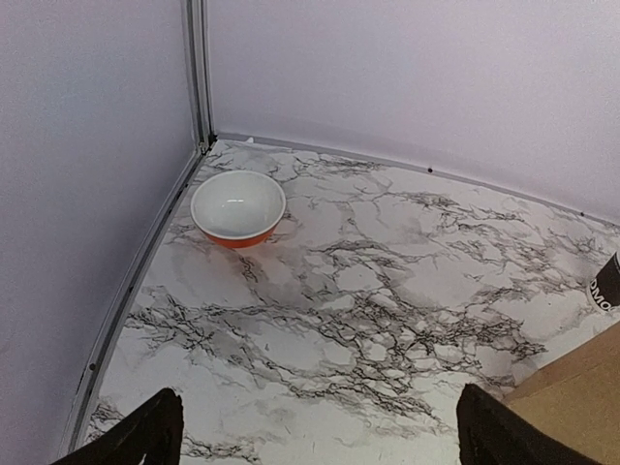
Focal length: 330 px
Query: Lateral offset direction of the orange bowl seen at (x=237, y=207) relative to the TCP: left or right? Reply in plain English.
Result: With the gripper as reference, the orange bowl seen at (x=237, y=207) sits to the left.
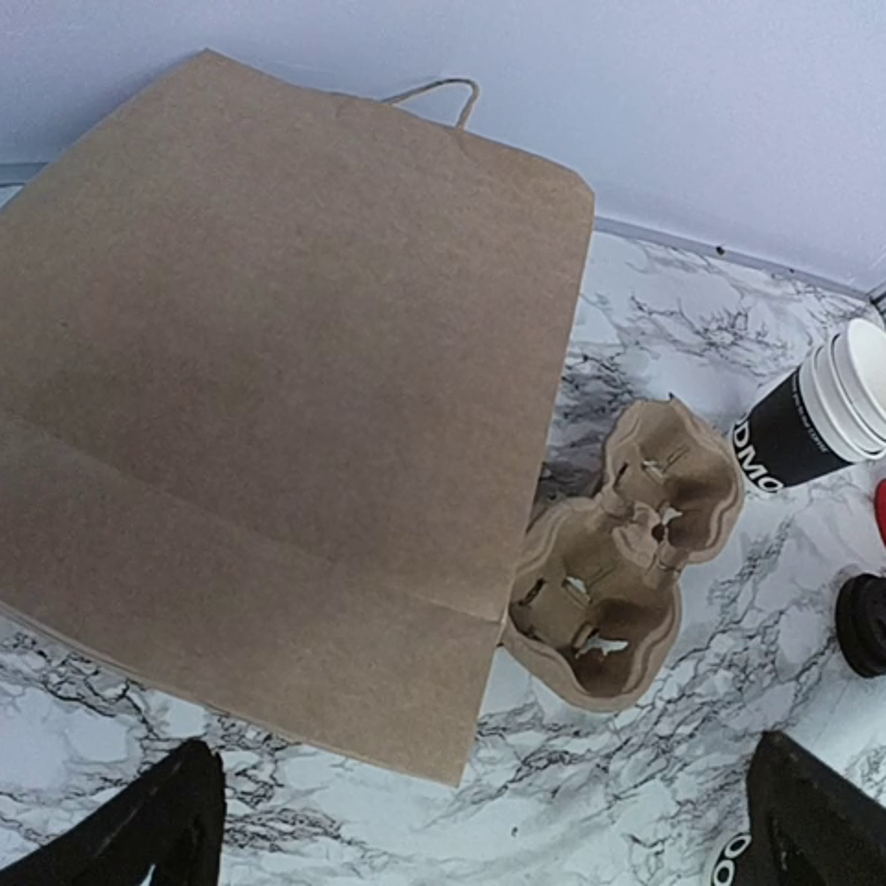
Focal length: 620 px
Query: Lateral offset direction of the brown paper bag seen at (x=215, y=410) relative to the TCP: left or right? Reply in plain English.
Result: With the gripper as reference, the brown paper bag seen at (x=215, y=410) sits to the left.
